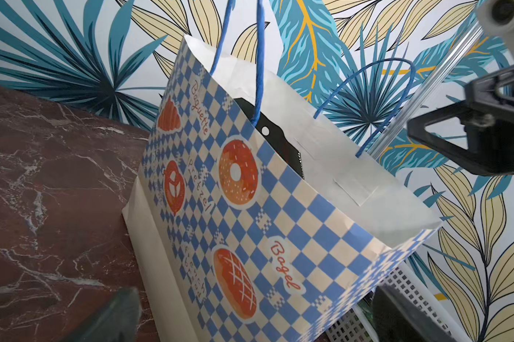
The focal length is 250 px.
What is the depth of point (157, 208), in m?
0.301
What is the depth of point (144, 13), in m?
0.498
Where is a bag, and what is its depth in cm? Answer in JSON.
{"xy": [264, 248], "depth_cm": 16.4}
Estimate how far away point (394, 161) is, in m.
0.914
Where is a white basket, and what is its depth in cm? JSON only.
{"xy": [352, 335], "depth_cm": 36.6}
